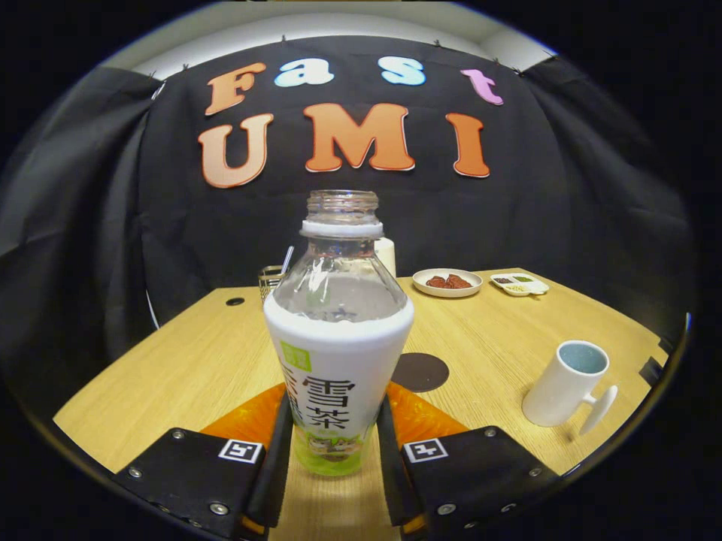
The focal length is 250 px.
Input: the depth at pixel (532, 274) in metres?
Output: 0.741 meters
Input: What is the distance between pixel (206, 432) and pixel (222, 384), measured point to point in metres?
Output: 0.271 meters
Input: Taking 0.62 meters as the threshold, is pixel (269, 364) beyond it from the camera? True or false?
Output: False
